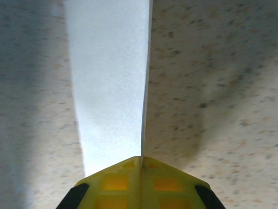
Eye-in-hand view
distance from pixel 98,33 to the paper located at 108,87 is roughly 4.1 centimetres
Of pixel 98,33 and pixel 65,120, the one sitting further away is pixel 65,120.
Looking at pixel 5,82 and pixel 78,107, the one further back is pixel 5,82.
